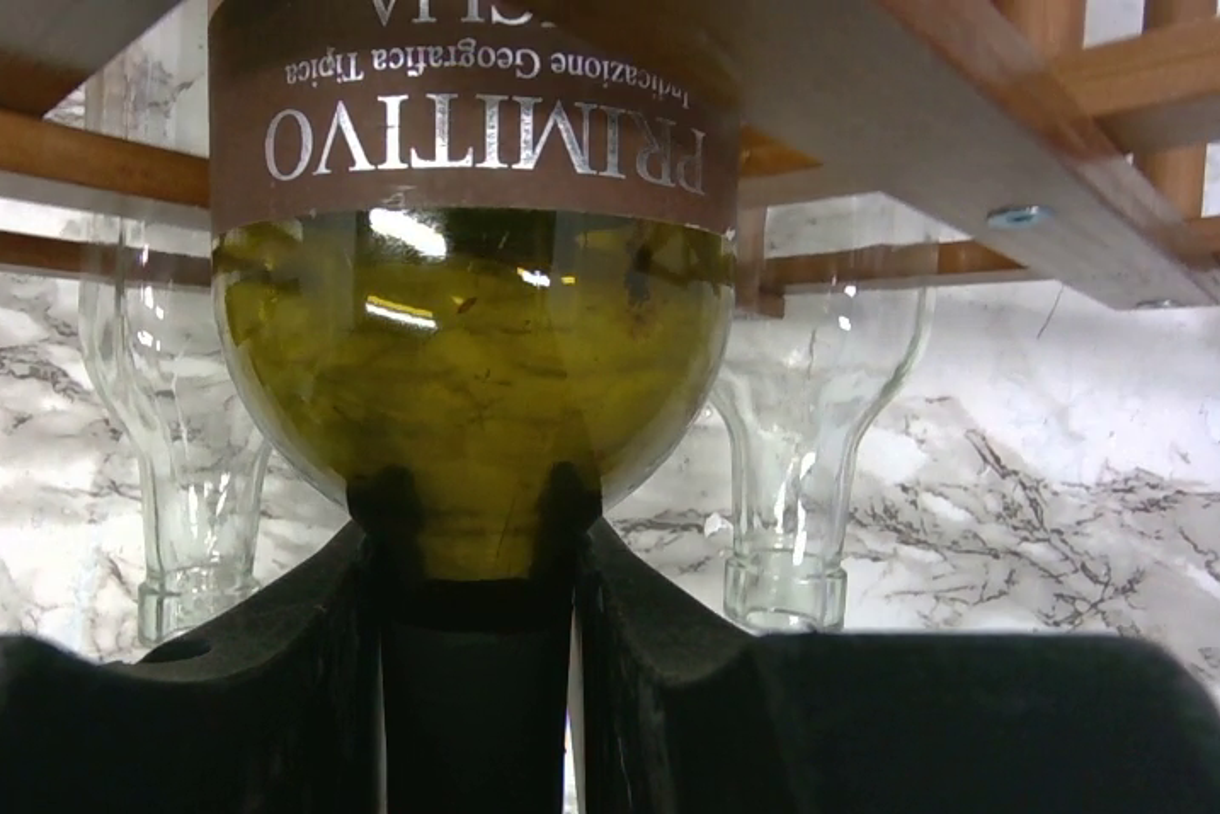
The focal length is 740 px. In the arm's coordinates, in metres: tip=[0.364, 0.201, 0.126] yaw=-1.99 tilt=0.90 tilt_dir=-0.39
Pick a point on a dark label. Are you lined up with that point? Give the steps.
Dark label: at (397, 103)
Spot straight below the gripper: (488, 507)
Offset right in the image ≈ -0.003 m
Offset up in the image ≈ 0.048 m
Image right, in the arm's axes = (cos(yaw), sin(yaw)) = (cos(-1.99), sin(-1.99)) = (-0.407, -0.913)
Image up, in the arm's axes = (-sin(yaw), cos(yaw)) = (0.913, -0.407)
Move = offset right × image right + offset up × image up = -0.003 × (-0.407, -0.913) + 0.048 × (0.913, -0.407) = (0.045, -0.017) m
Target = tip + move = (0.364, 0.201) + (0.045, -0.017) = (0.409, 0.184) m
Length of the move = √(0.045² + (-0.017)²) = 0.048 m
Lined up (within 0.02 m)? 0.048 ≥ 0.02, so no
